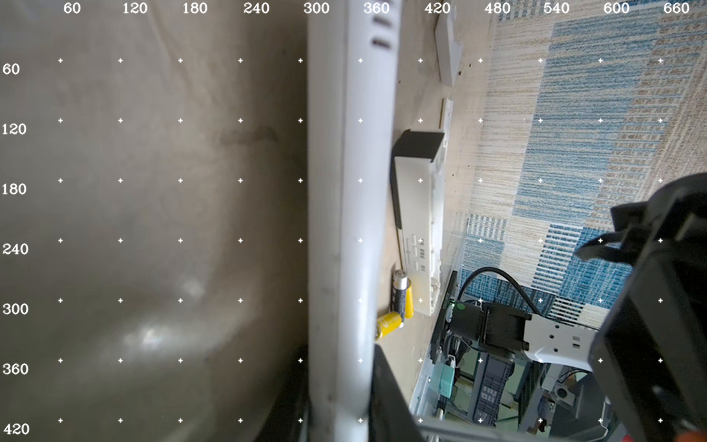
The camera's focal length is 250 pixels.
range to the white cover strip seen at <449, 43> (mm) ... 178
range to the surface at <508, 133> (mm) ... 620
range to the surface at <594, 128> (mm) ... 549
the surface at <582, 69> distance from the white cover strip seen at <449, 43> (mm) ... 537
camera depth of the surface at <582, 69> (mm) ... 518
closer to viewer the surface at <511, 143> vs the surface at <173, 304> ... surface at <173, 304>
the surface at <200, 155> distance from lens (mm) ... 48
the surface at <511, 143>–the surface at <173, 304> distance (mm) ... 736
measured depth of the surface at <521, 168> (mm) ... 641
